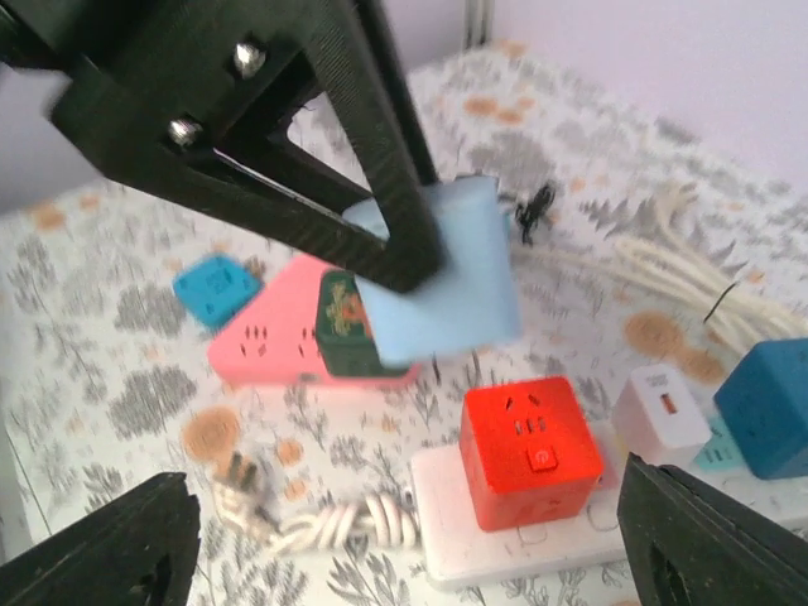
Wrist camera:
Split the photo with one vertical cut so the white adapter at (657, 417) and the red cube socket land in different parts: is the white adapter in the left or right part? Right.
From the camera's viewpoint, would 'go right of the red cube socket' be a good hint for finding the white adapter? Yes.
